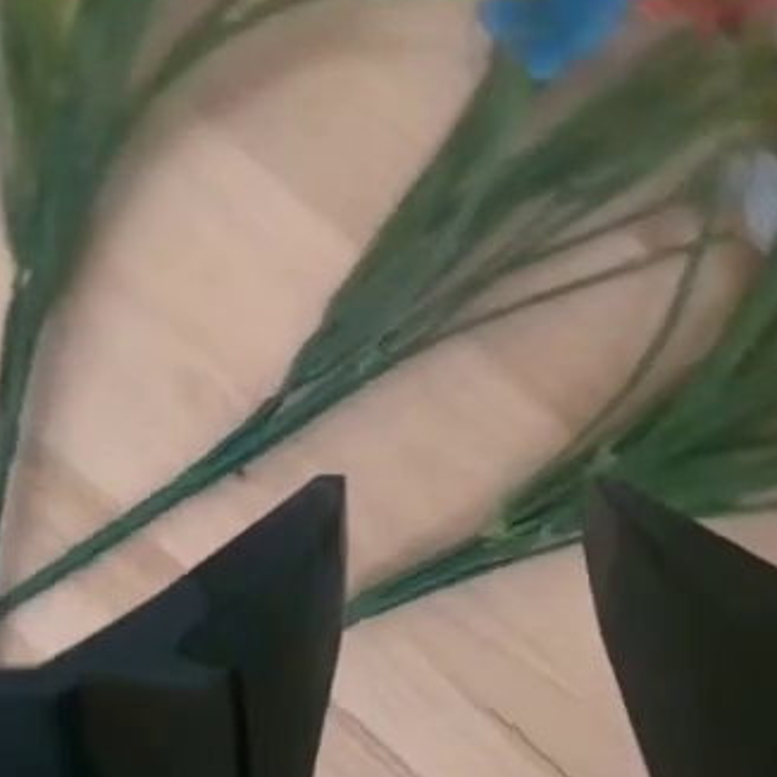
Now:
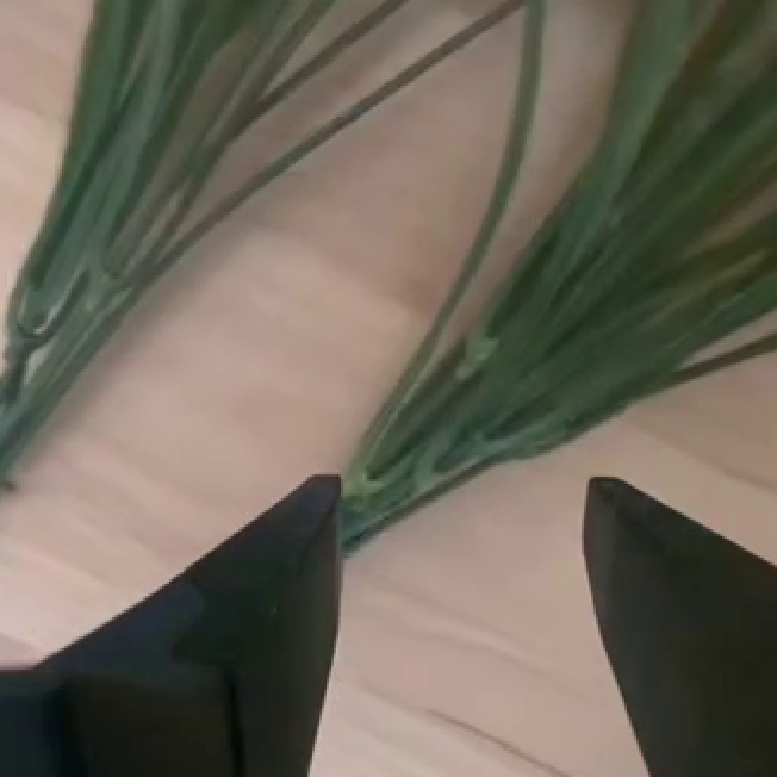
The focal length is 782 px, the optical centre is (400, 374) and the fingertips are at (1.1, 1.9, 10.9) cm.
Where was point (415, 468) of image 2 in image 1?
[540, 528]
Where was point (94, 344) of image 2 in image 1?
[340, 393]
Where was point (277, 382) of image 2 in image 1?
[452, 449]
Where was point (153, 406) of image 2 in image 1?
[362, 445]
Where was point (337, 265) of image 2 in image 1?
[520, 384]
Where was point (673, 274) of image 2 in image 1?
[743, 443]
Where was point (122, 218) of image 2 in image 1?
[391, 317]
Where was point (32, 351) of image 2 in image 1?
[295, 387]
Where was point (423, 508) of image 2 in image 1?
[536, 557]
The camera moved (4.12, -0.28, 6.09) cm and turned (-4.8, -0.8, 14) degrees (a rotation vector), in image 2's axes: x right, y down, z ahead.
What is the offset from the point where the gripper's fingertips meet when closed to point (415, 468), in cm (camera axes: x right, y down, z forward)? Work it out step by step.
In image 1: (540, 528)
Lens distortion: small
Corrected for the turn = (540, 528) rotated by (4.8, 0.8, -14) degrees = (575, 423)
Shift in x = 575 - 415 = 160 px
Pixels from centre = 575 - 400 = 175 px
Depth = (focal length * move right - pixels from centre * move ahead) / shift = (782 * 4.12 - 175 * 6.09) / 160 = (3221.84 - 1065.75) / 160 = 2156.09 / 160 = 13.5 cm
Right of the camera = (x - centre x) * depth / focal length = (415 - 400) * 13.5 / 782 = 0.3 cm
Down from the camera = (y - centre y) * depth / focal length = (468 - 374) * 13.5 / 782 = 1.6 cm
From the fingertips = (right, down, depth) - fingertips = (0.3, 1.6, 13.5) - (1.1, 1.9, 10.9) = (-0.8, -0.3, 2.6) cm
Is that point where the fingertips would close? no
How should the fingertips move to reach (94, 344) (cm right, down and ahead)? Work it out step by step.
In image 1: (340, 393)
Lens distortion: small
Corrected for the turn = (340, 393) rotated by (4.8, 0.8, -14) degrees = (349, 341)
Shift in x = 349 - 94 = 255 px
Pixels from centre = 349 - 400 = -51 px
Depth = (focal length * move right - pixels from centre * move ahead) / shift = (782 * 4.12 - (-51) * 6.09) / 255 = (3221.84 - (-310.59)) / 255 = 3532.43 / 255 = 13.9 cm
Right of the camera = (x - centre x) * depth / focal length = (94 - 400) * 13.9 / 782 = -5.4 cm
Down from the camera = (y - centre y) * depth / focal length = (344 - 374) * 13.9 / 782 = -0.5 cm
From the fingertips = (right, down, depth) - fingertips = (-5.4, -0.5, 13.9) - (1.1, 1.9, 10.9) = (-6.5, -2.4, 3.0) cm
Is that point where the fingertips would close? no
